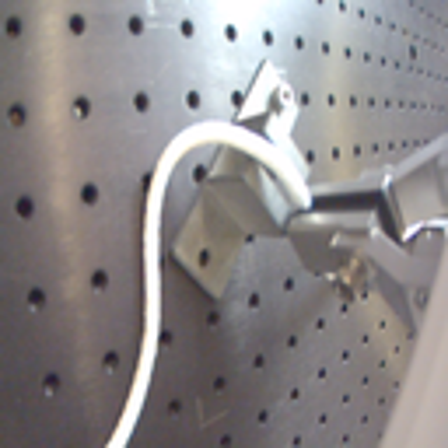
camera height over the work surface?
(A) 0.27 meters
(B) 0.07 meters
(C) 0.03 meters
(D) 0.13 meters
D

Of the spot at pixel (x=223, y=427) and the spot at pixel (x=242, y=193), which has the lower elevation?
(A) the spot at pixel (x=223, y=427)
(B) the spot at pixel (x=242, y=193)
A

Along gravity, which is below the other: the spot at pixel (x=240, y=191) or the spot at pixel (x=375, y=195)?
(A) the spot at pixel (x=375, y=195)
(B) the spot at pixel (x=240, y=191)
B

